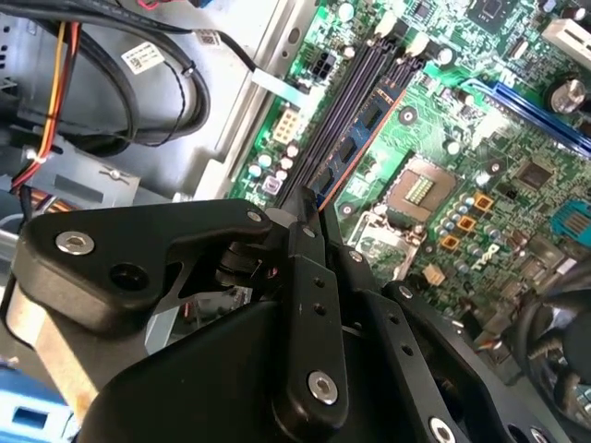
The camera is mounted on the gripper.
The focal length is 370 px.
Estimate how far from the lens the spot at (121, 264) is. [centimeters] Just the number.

6.9

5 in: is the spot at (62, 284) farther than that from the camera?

no

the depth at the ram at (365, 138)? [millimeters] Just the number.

140

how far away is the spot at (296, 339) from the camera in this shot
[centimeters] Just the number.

7.0

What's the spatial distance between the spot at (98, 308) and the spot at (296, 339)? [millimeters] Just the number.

36

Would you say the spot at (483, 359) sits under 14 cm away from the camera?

no

